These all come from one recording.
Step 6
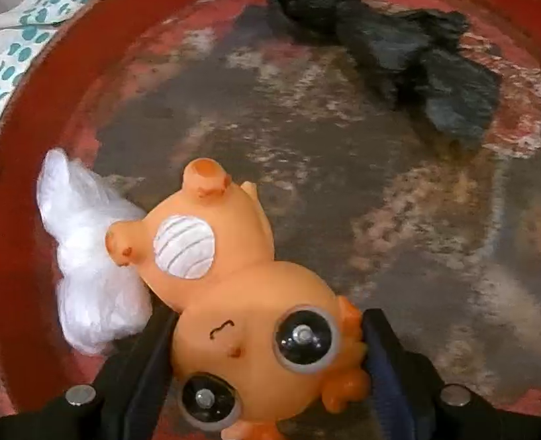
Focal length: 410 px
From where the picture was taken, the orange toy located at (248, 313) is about 9.9 centimetres away.
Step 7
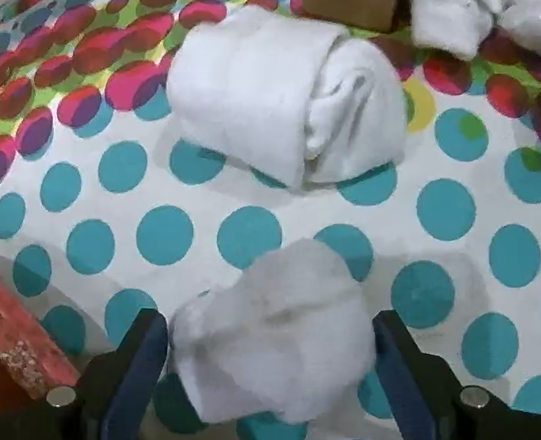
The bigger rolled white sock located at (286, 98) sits 11.6 centimetres from the camera.
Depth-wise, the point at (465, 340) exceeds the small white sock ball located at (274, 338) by 3.1 centimetres.
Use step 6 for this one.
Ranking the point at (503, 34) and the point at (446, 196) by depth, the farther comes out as the point at (503, 34).
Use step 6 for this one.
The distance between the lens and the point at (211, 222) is 10.7 centimetres.
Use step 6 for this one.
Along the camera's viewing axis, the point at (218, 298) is 10.3 centimetres out.
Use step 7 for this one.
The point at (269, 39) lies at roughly 12.0 centimetres from the camera.
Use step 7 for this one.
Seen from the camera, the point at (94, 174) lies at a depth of 17.1 centimetres.
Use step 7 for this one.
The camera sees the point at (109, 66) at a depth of 18.8 centimetres.
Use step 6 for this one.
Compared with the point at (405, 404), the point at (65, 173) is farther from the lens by 7.0 centimetres.
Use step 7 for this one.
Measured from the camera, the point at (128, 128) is 17.5 centimetres away.
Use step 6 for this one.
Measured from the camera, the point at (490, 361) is 13.6 centimetres away.
